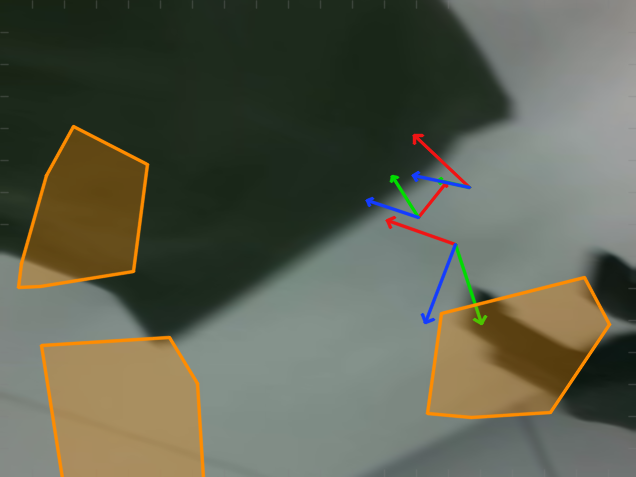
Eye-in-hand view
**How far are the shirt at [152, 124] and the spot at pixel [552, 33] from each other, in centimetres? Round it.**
19 centimeters

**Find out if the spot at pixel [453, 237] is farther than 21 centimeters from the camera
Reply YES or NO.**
YES

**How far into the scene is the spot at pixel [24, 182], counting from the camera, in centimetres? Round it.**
39 centimeters

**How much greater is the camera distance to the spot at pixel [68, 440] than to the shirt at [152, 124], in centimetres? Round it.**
22 centimeters

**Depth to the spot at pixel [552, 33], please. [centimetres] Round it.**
40 centimeters

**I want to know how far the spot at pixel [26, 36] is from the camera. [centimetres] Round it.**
32 centimeters

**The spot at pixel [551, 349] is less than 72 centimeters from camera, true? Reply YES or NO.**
YES

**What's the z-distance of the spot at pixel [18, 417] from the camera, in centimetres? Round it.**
56 centimeters

